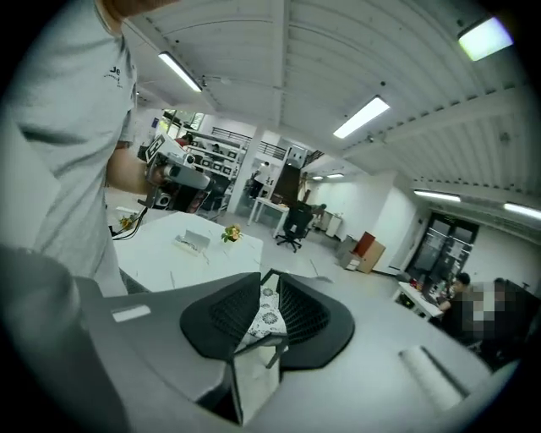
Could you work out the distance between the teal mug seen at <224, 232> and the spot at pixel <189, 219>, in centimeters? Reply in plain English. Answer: I can't answer that: there isn't a teal mug in the photo.
is there a white marble table here
(yes/no) Answer: Yes
